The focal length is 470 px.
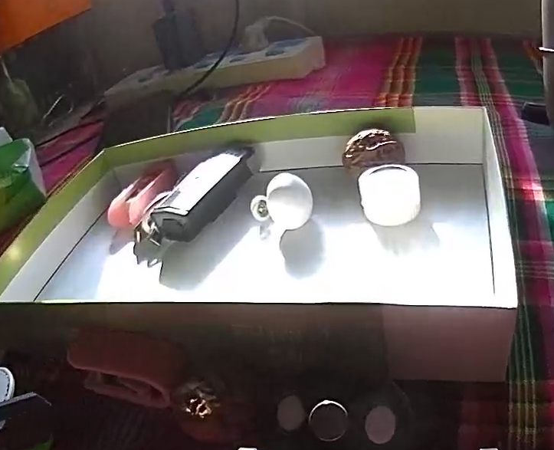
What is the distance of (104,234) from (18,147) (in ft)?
0.546

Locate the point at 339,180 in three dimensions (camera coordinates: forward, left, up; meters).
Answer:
(0.255, -0.033, 0.024)

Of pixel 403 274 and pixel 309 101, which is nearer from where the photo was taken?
pixel 403 274

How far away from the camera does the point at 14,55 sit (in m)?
0.518

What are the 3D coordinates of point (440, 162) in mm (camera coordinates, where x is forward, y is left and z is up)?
(246, -87, 37)

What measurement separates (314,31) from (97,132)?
287mm

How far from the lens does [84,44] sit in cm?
64.0

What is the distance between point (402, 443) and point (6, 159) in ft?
1.250

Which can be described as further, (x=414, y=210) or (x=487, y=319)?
(x=414, y=210)

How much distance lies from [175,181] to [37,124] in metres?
0.416

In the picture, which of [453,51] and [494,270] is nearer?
[494,270]

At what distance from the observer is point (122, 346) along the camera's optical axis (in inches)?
6.41

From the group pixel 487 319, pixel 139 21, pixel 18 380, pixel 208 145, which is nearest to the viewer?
pixel 487 319

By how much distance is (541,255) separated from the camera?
0.176m

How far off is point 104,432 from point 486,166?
20.8cm

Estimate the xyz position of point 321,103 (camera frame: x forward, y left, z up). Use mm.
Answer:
(368, -32, 98)

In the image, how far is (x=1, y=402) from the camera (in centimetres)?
13.9

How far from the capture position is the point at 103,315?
0.542 feet

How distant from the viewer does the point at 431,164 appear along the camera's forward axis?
0.248 metres

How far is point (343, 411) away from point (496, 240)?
99mm

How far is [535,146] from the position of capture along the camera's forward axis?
0.832ft

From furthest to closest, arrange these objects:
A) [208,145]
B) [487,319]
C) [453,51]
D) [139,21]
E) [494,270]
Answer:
[139,21], [453,51], [208,145], [494,270], [487,319]

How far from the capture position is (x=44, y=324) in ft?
0.605
